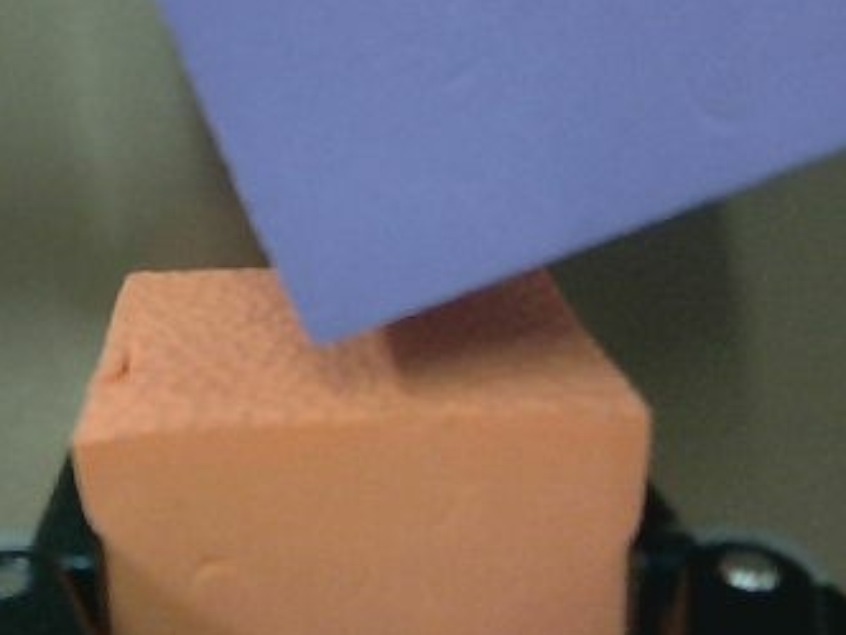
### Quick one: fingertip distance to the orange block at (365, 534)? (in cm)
about 4.3 cm

